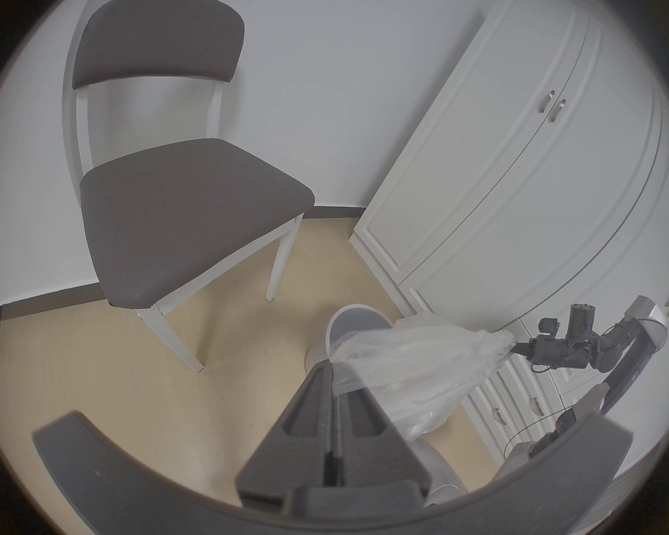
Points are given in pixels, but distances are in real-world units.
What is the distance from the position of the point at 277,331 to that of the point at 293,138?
28.74 inches

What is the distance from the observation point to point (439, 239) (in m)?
0.69

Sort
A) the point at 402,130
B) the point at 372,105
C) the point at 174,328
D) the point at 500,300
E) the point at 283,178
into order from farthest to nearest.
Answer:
the point at 402,130, the point at 372,105, the point at 500,300, the point at 174,328, the point at 283,178

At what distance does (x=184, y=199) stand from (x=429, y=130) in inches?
33.26

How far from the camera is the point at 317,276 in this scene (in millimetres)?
836

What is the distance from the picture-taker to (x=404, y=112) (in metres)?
0.75

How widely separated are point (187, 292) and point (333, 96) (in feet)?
2.63

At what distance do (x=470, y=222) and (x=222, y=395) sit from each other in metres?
0.97

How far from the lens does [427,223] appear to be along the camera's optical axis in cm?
71.0

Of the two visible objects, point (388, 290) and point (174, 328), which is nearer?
point (174, 328)

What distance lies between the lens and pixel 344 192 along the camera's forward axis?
105.3cm

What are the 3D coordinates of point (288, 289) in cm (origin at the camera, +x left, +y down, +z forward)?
(18.3, 8.8, 73.0)

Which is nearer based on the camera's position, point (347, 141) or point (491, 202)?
point (491, 202)

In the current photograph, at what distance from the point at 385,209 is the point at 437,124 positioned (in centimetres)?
43.6

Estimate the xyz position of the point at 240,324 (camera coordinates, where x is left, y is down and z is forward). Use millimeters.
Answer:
(308, 186, 564)

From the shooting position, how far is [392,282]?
0.92m

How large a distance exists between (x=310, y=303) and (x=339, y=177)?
0.67 meters

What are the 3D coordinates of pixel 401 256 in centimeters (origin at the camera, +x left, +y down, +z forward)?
(-30.7, -5.0, 84.1)

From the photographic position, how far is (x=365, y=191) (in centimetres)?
114.1

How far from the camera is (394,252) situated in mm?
865

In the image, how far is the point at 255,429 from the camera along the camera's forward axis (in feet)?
1.28

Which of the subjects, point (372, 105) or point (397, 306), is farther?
point (397, 306)

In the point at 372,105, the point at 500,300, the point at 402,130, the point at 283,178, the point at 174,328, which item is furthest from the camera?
the point at 402,130
